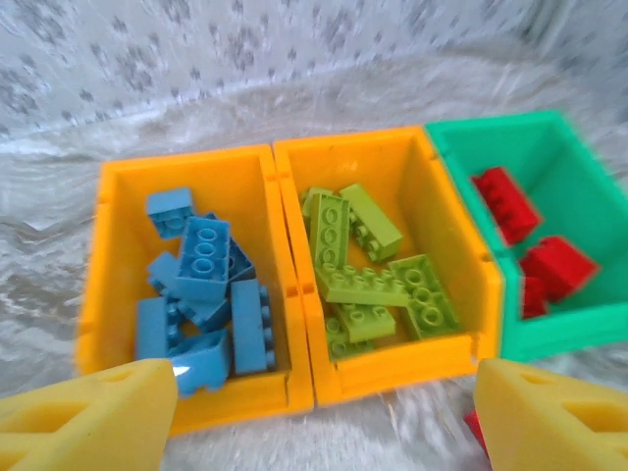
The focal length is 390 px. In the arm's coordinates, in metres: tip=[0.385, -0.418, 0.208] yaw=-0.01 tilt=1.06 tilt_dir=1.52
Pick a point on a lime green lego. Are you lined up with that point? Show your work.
Lime green lego: at (378, 235)
Where the gripper would land if it went straight down: (306, 457)
Error right in the image ≈ 0.052 m
Error up in the image ≈ 0.147 m
Image right, in the arm's axes = (cos(yaw), sin(yaw)) = (cos(-0.01), sin(-0.01)) = (1.000, -0.010)
Image up, in the arm's axes = (-sin(yaw), cos(yaw)) = (0.010, 1.000)
Move = error right × image right + error up × image up = 0.052 × (1.000, -0.010) + 0.147 × (0.010, 1.000) = (0.053, 0.146) m
Target = tip + move = (0.385, -0.418) + (0.053, 0.146) = (0.438, -0.272) m
Distance to move = √(0.053² + 0.146²) = 0.155 m
Lined up (within 0.02 m)? 0.155 ≥ 0.02, so no
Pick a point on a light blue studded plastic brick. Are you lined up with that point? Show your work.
Light blue studded plastic brick: at (253, 352)
Where the gripper would land if it went straight down: (306, 457)
Error right in the image ≈ -0.036 m
Error up in the image ≈ 0.055 m
Image right, in the arm's axes = (cos(yaw), sin(yaw)) = (cos(-0.01), sin(-0.01)) = (1.000, -0.010)
Image up, in the arm's axes = (-sin(yaw), cos(yaw)) = (0.010, 1.000)
Move = error right × image right + error up × image up = -0.036 × (1.000, -0.010) + 0.055 × (0.010, 1.000) = (-0.035, 0.055) m
Target = tip + move = (0.385, -0.418) + (-0.035, 0.055) = (0.350, -0.363) m
Distance to move = √((-0.035)² + 0.055²) = 0.065 m
Lined up (within 0.02 m)? 0.065 ≥ 0.02, so no
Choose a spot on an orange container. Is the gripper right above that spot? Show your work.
Orange container: at (395, 164)
Where the gripper would land if it went straight down: (306, 457)
Error right in the image ≈ 0.067 m
Error up in the image ≈ 0.204 m
Image right, in the arm's axes = (cos(yaw), sin(yaw)) = (cos(-0.01), sin(-0.01)) = (1.000, -0.010)
Image up, in the arm's axes = (-sin(yaw), cos(yaw)) = (0.010, 1.000)
Move = error right × image right + error up × image up = 0.067 × (1.000, -0.010) + 0.204 × (0.010, 1.000) = (0.069, 0.203) m
Target = tip + move = (0.385, -0.418) + (0.069, 0.203) = (0.454, -0.215) m
Distance to move = √(0.069² + 0.203²) = 0.214 m
Lined up (within 0.02 m)? 0.214 ≥ 0.02, so no
